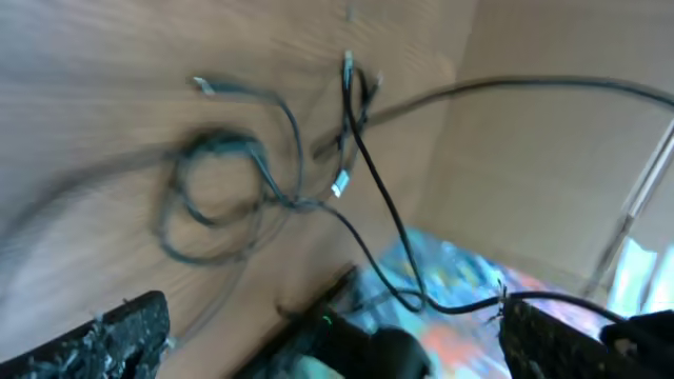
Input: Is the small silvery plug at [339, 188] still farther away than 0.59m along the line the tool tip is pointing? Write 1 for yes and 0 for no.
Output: 0
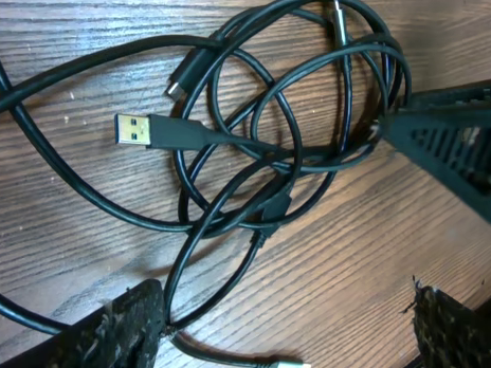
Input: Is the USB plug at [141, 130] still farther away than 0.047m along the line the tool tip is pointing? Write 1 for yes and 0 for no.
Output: 1
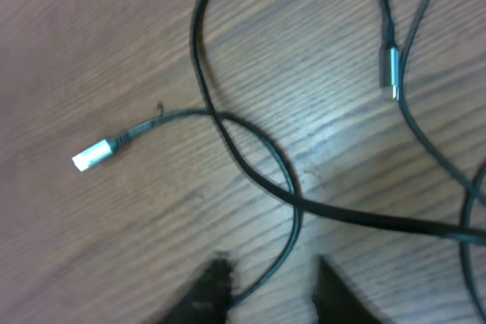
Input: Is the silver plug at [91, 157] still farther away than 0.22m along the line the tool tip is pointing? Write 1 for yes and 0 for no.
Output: 0
